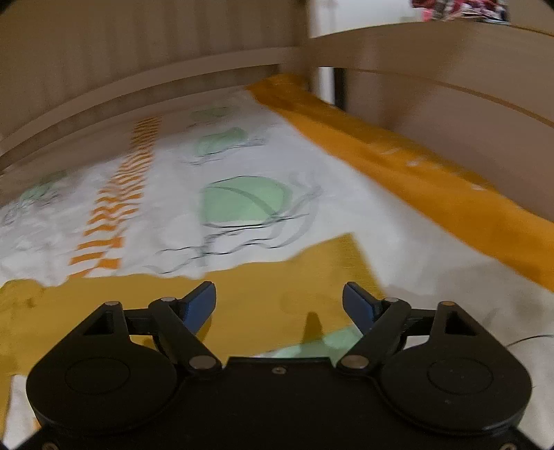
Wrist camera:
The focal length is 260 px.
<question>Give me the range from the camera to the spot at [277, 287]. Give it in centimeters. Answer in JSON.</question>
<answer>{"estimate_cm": 20.2}</answer>
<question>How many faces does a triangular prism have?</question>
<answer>Five faces</answer>
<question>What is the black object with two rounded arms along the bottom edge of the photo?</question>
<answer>It is a gripper, seen from the camera mounted on it.</answer>
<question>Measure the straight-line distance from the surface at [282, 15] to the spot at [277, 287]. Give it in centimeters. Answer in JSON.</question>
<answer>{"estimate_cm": 97.0}</answer>
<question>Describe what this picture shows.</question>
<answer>A black gripper is held over white fabric decorated with yellow, orange and green shapes, with beige panels around it.</answer>
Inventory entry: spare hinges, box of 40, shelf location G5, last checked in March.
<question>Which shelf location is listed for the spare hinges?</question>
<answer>The spare hinges are listed at shelf location G5.</answer>
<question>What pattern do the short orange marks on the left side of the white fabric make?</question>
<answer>Stripes</answer>
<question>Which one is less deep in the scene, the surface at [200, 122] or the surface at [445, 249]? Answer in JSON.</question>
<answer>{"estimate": "surface at [445, 249]"}</answer>
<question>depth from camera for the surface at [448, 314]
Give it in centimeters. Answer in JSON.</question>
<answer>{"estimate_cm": 7.4}</answer>
